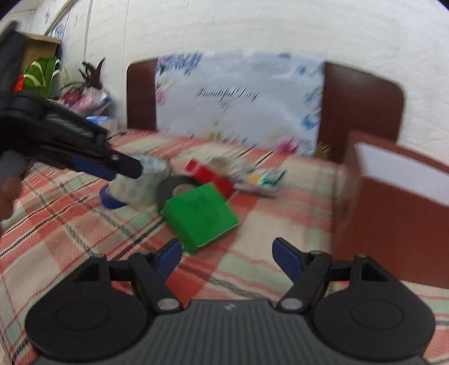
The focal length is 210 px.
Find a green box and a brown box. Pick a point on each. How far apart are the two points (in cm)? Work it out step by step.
Green box: at (198, 214), depth ≈ 20.9 cm
Brown box: at (392, 202), depth ≈ 12.7 cm
Gap in the image plane ≈ 15.9 cm
Depth gap = 20.9 − 12.7 = 8.2 cm
Distance = √(gap in the image plane² + depth gap²) = √(15.9² + 8.2²) = 17.9 cm
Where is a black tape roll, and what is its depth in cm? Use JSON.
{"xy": [167, 188], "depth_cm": 24.9}
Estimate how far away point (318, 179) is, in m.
0.354
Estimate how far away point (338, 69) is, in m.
0.349
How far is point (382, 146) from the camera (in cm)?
25.0
